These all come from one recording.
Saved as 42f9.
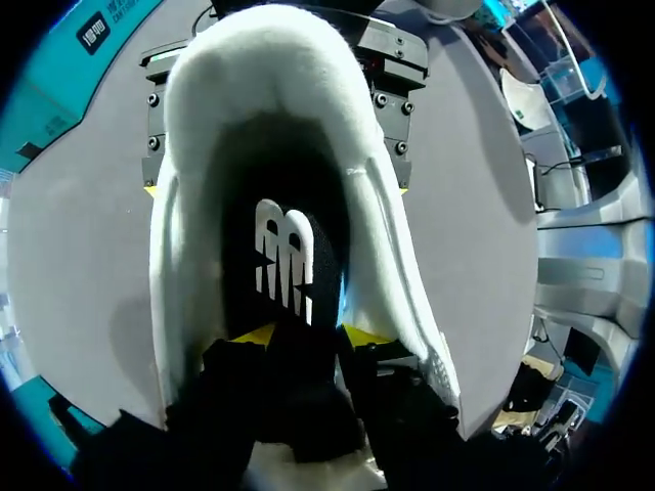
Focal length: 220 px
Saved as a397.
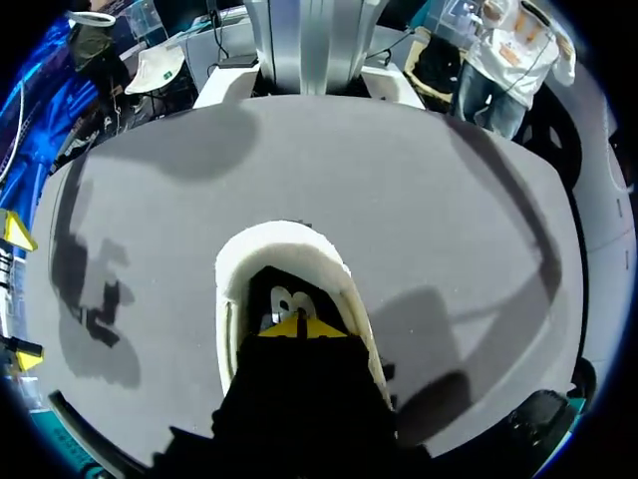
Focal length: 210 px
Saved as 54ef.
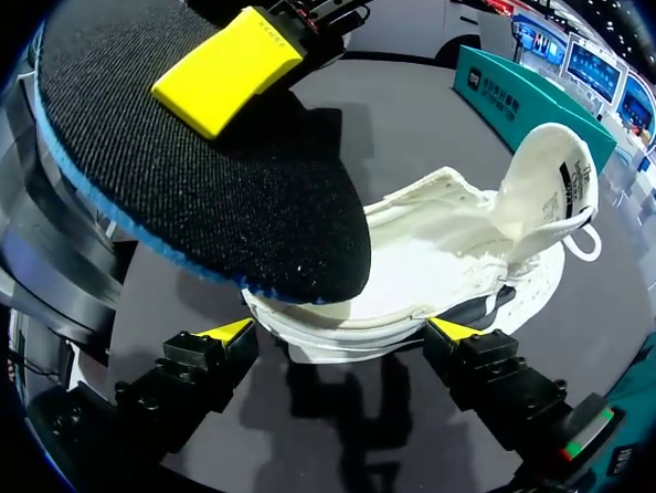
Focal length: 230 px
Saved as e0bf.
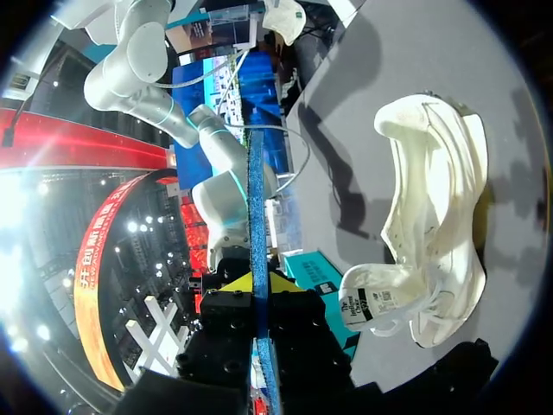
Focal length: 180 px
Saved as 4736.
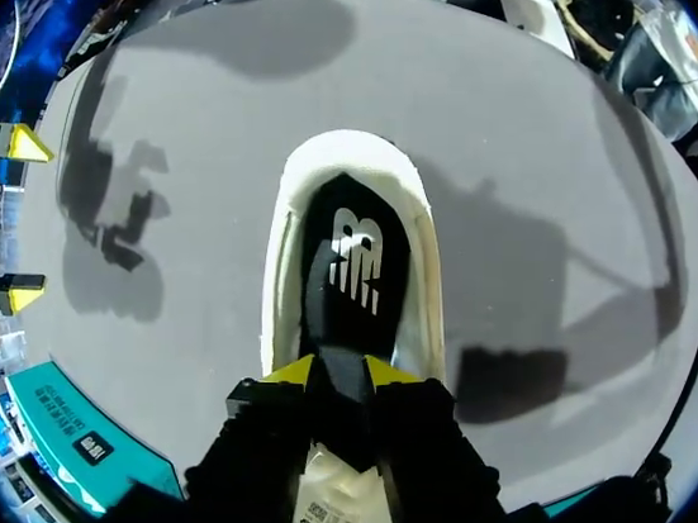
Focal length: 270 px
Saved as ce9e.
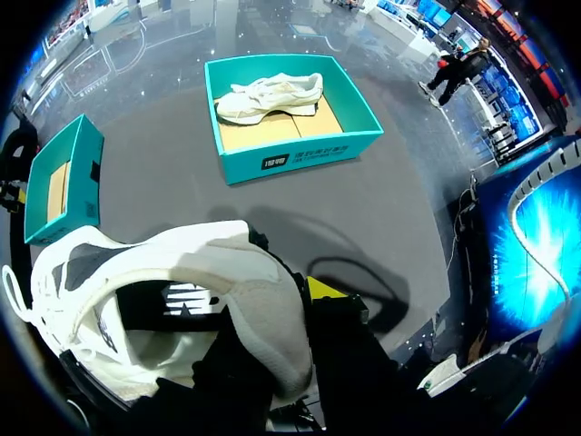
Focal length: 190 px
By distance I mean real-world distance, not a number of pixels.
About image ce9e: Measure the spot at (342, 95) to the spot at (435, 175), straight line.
78.0 inches
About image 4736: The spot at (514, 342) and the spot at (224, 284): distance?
9.8 inches
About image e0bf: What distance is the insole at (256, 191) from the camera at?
3.6 inches
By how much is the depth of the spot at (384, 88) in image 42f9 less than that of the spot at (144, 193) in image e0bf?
198.6 inches
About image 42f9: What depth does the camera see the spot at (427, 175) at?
6.4 inches
